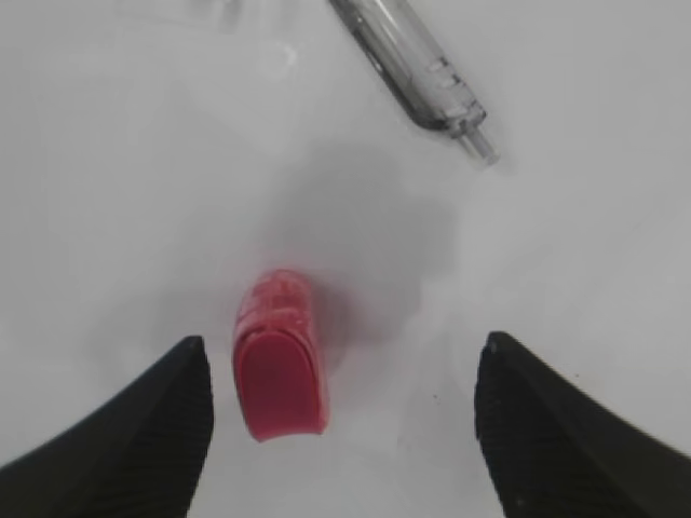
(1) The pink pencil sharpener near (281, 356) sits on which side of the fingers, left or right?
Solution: left
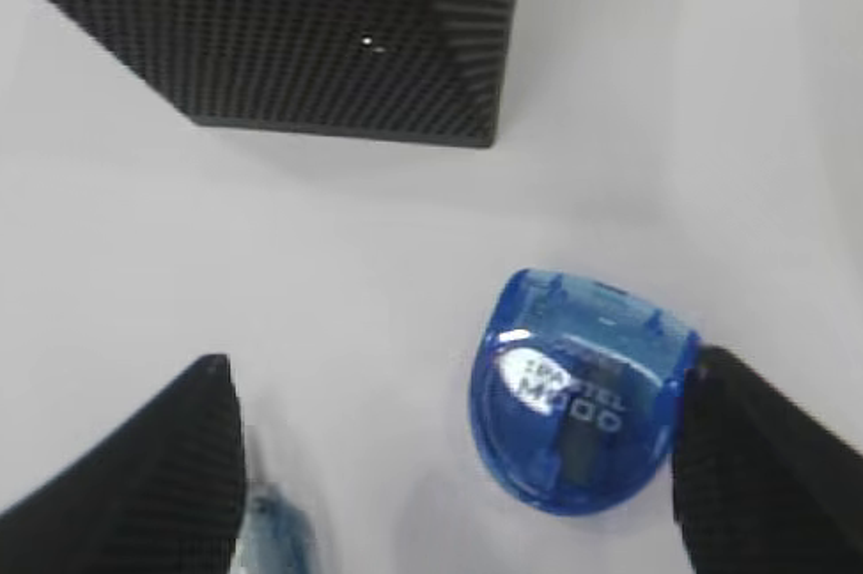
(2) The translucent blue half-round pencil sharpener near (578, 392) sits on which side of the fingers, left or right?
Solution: right
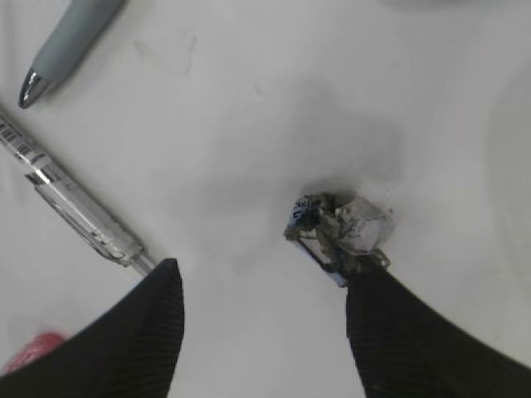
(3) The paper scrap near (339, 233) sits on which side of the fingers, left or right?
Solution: right
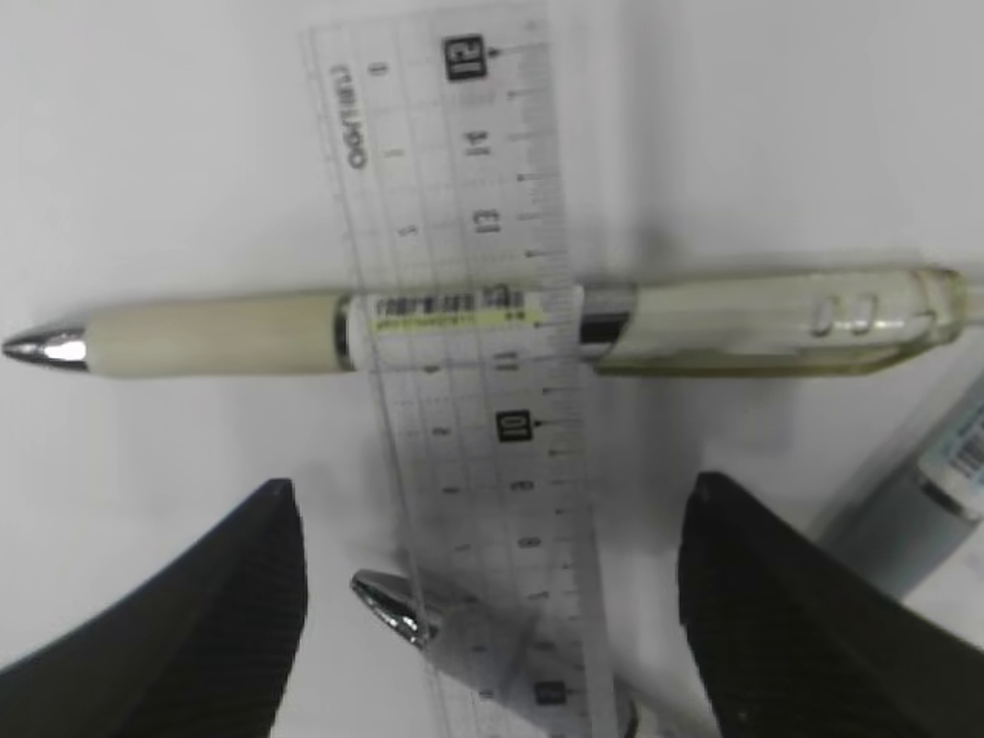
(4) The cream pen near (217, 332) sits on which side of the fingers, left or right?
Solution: left
